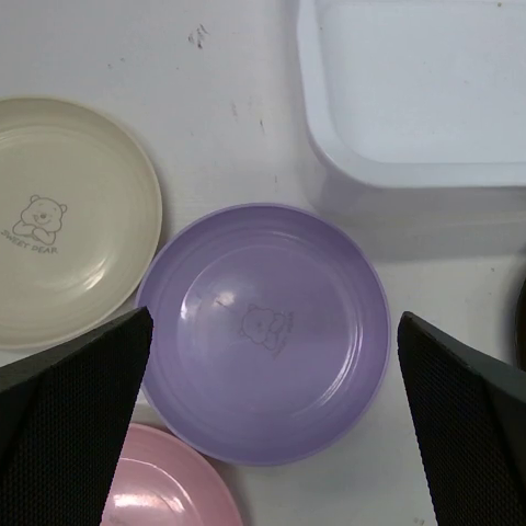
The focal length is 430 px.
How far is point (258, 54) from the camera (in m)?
0.400
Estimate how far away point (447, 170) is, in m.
0.239
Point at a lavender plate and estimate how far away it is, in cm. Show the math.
Pixel: (264, 300)
Endpoints: (255, 205), (275, 463)
Apparent span = √((275 − 255)² + (463 − 205)²) = 259 px
Real span ≈ 20.1 cm
Depth = focal length × real span ÷ apparent span = 430 × 20.1 ÷ 259 = 33.4 cm
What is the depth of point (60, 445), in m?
0.092
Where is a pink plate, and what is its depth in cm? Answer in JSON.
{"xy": [164, 484], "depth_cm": 31.1}
